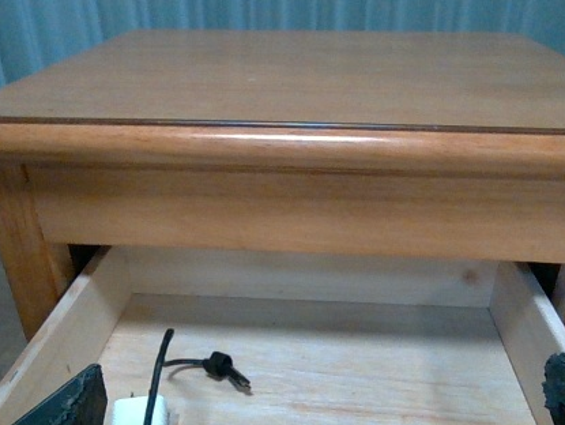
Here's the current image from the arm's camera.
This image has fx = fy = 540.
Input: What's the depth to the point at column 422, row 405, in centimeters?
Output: 38.9 cm
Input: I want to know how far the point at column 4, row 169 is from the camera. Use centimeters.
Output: 35.3 cm
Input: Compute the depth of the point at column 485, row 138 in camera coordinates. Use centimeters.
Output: 32.3 cm
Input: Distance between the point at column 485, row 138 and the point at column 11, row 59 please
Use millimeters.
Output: 1269 mm
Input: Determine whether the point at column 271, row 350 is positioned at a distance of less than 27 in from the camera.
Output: Yes
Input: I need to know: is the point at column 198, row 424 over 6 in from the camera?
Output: Yes
